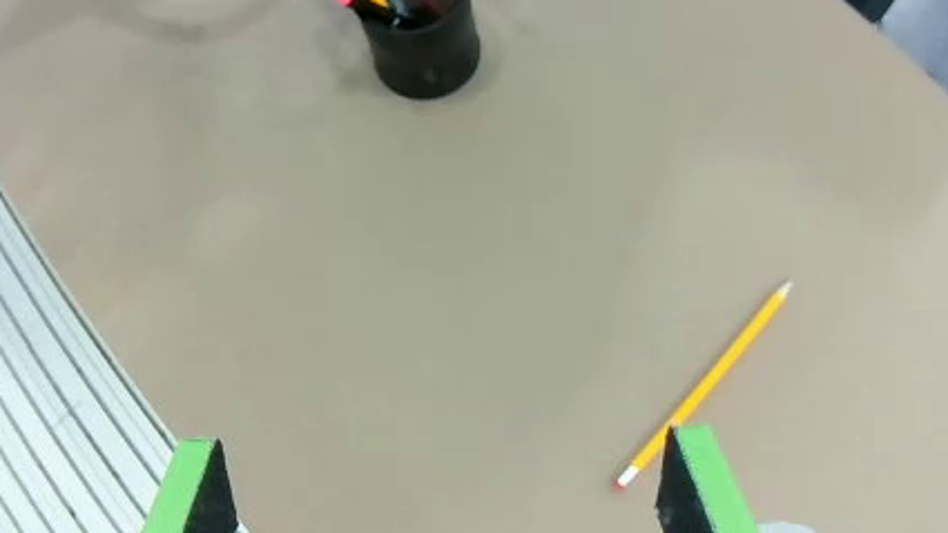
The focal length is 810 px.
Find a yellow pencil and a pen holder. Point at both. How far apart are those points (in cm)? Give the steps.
Yellow pencil: pixel (772, 304), depth ≈ 51.5 cm
Pen holder: pixel (429, 47), depth ≈ 53.0 cm
Gap across the image ≈ 28.9 cm
Depth gap = 53.0 - 51.5 = 1.5 cm
Total distance = √(gap across the image² + depth gap²) = √(28.9² + 1.5²) = 28.9 cm
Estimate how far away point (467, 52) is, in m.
0.563
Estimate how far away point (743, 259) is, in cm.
53.1
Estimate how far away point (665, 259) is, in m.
0.538
